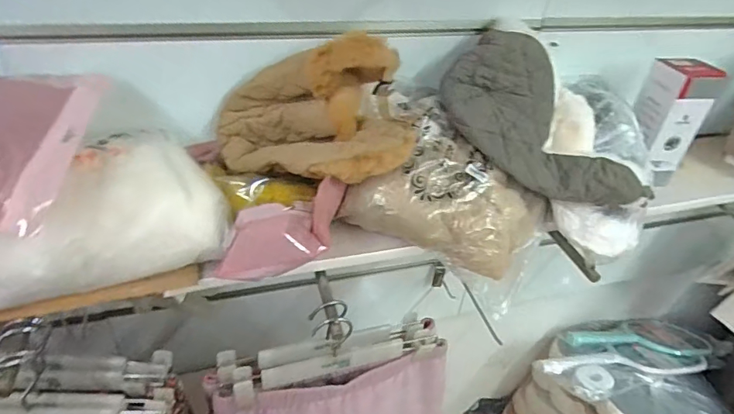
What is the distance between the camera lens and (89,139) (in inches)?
21.88

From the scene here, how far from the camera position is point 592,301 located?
4.796ft

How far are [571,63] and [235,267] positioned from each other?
67.2 cm

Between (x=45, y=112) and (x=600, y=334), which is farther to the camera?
(x=600, y=334)

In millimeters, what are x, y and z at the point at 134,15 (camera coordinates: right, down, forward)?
(-375, -308, 751)

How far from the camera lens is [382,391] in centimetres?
71.0

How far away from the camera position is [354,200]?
640mm

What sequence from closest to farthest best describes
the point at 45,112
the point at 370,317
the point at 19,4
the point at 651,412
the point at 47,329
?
the point at 45,112
the point at 19,4
the point at 47,329
the point at 370,317
the point at 651,412

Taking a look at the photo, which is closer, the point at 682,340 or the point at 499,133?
the point at 499,133

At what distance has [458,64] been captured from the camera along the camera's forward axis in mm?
684

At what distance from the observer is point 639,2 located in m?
1.26

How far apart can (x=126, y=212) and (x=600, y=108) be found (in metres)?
0.68

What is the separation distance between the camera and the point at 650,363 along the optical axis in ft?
4.42

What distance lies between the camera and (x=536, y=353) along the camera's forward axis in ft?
4.94

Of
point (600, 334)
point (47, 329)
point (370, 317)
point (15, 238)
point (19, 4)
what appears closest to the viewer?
point (15, 238)

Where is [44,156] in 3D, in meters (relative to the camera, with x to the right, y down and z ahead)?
(-0.331, -0.051, 0.479)

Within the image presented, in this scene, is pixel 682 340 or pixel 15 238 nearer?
pixel 15 238

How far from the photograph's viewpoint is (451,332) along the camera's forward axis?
1405mm

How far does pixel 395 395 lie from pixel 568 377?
74.6 centimetres

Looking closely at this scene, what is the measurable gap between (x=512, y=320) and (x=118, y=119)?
1.26m

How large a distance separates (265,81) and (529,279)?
110.7cm

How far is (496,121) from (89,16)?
61.8 centimetres

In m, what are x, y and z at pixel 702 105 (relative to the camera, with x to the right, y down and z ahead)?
(0.549, -0.167, 0.764)
